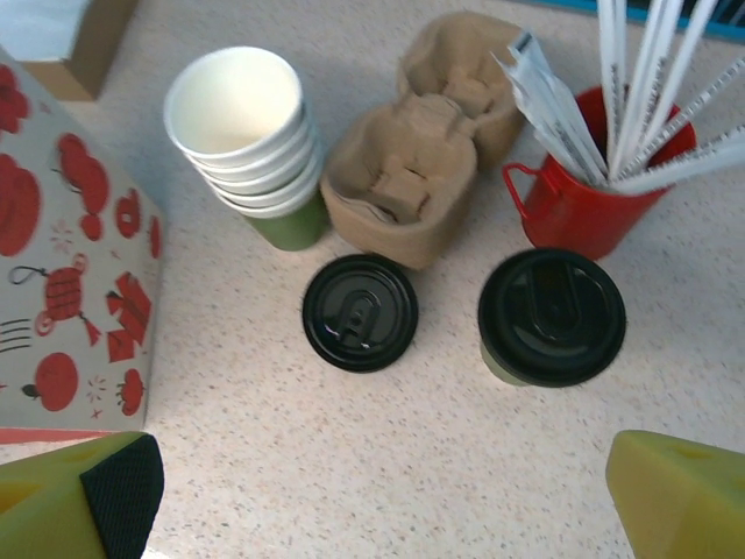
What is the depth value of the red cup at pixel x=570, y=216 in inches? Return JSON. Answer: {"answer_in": 13.3}
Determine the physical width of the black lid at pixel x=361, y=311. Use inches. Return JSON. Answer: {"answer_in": 3.4}
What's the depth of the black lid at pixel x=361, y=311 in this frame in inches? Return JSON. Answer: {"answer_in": 14.2}
